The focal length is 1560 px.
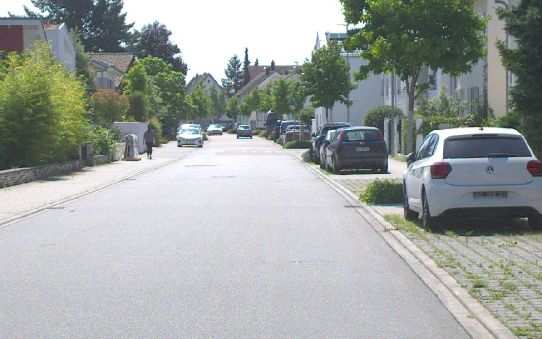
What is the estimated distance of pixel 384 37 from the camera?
30.6 metres

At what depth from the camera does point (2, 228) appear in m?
23.6

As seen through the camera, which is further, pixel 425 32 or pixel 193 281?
pixel 425 32

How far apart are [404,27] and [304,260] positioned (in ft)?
44.6

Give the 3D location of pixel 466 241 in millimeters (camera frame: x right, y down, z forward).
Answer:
(2487, 917, 19855)

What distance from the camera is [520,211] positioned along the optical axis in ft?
70.6

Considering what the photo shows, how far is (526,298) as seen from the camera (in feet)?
44.5

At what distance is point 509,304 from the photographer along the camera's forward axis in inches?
521

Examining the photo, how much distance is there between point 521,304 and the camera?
43.3ft

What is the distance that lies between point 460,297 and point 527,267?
245cm

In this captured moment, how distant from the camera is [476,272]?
15860 millimetres

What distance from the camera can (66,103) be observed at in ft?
150

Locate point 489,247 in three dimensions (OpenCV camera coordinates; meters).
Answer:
(2.66, 0.95, 19.05)

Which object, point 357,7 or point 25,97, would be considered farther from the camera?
point 25,97

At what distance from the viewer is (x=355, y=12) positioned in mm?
31774

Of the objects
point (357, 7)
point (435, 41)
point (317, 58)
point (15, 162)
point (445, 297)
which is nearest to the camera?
point (445, 297)

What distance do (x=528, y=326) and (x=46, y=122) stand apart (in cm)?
3418

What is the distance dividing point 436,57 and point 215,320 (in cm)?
1920

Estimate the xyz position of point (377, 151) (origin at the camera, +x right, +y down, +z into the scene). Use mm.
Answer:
(3326, -552, 48768)

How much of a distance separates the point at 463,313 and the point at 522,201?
8655 mm

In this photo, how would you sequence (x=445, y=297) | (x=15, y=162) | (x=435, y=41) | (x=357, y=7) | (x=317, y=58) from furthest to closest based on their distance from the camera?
(x=317, y=58), (x=15, y=162), (x=357, y=7), (x=435, y=41), (x=445, y=297)

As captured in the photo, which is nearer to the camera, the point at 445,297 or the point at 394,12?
the point at 445,297

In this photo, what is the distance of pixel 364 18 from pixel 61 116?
1575cm
